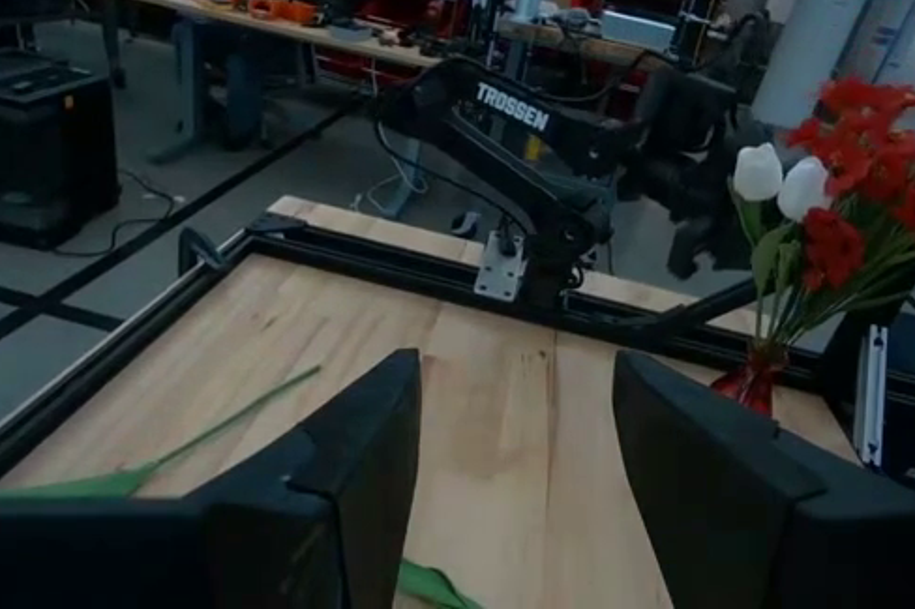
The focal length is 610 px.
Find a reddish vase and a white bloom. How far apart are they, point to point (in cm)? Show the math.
Reddish vase: pixel (743, 385), depth ≈ 61.0 cm
White bloom: pixel (760, 169), depth ≈ 44.0 cm
Difference across the image ≈ 19.8 cm
Depth difference = 61.0 − 44.0 = 17.0 cm
Total distance = √(difference across the image² + depth difference²) = √(19.8² + 17.0²) = 26.1 cm
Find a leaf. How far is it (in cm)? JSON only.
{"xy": [422, 581], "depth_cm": 41.4}
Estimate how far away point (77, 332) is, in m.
1.81
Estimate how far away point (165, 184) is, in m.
2.77
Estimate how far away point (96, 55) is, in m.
3.84
